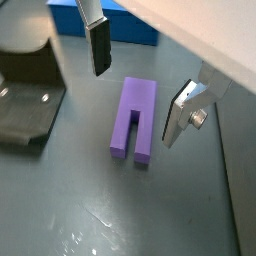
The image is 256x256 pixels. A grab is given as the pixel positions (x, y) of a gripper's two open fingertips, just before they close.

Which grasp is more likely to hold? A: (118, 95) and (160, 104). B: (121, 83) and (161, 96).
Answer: A

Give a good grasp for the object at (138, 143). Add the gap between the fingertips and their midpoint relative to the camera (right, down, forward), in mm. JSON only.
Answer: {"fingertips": [[112, 114], [160, 124]], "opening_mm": 73, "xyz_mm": [16, -10, 237]}

